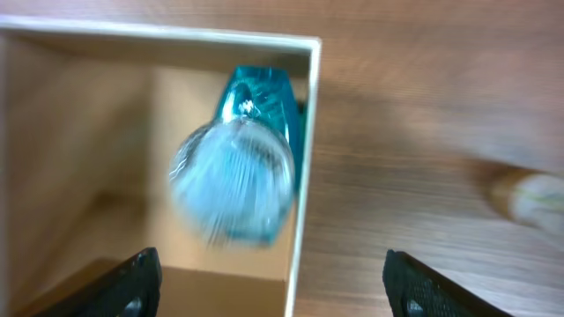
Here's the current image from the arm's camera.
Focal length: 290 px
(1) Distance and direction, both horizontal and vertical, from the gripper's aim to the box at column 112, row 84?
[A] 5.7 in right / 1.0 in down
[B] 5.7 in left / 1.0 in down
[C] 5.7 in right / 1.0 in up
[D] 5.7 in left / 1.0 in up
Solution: [D] 5.7 in left / 1.0 in up
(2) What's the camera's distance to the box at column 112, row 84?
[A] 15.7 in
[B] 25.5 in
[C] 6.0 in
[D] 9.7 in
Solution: [D] 9.7 in
